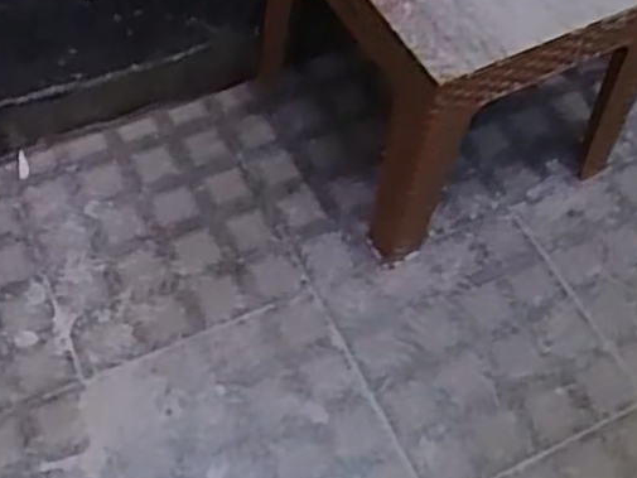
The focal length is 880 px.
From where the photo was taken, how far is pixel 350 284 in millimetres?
1424

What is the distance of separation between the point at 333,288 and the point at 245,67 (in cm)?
42.2

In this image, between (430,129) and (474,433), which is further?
(474,433)

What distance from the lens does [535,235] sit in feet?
4.81

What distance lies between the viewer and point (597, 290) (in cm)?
142.8

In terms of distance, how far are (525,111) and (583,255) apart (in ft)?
1.02

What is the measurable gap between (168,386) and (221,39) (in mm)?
582

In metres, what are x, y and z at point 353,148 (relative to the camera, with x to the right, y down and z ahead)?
(0.063, -0.164, 1.573)

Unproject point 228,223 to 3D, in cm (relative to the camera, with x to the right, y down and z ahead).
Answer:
(-15.0, -2.6, 146.2)

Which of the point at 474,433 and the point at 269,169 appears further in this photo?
the point at 269,169

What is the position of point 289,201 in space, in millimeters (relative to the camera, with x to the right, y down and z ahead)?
(-50, -65, 1482)

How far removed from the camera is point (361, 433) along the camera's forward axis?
4.280ft

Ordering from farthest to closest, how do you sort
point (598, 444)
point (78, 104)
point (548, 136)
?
point (548, 136)
point (78, 104)
point (598, 444)

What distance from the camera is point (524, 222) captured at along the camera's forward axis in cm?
148.1

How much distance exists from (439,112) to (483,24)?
128mm

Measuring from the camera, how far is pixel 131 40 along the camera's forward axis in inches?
55.25

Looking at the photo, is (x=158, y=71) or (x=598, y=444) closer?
(x=598, y=444)

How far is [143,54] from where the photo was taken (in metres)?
1.44

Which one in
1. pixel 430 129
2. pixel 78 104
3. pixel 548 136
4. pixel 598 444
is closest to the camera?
pixel 430 129

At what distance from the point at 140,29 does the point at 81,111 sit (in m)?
0.18

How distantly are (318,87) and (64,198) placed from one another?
1.572 ft

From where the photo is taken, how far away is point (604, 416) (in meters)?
1.33

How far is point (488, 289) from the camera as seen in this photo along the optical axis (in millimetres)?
1436
